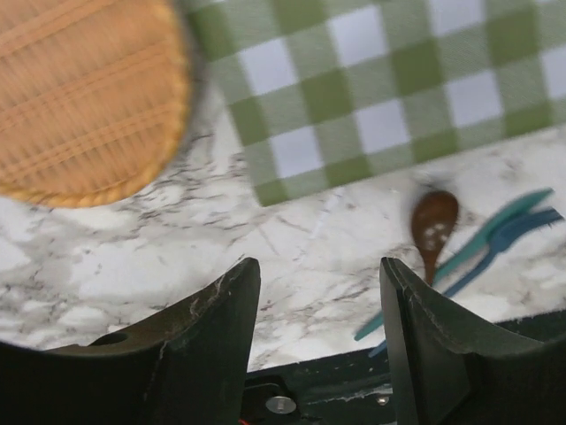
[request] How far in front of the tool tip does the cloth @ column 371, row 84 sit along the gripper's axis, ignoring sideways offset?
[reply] Roughly 4.1 inches.
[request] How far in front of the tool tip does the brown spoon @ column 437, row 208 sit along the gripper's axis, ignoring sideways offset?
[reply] Roughly 3.0 inches.
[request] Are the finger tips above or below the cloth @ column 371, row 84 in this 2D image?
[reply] In the 2D image, the finger tips are below the cloth @ column 371, row 84.
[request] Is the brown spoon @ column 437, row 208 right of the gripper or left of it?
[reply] The answer is right.
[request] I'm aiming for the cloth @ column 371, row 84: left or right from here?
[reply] Easy: right.
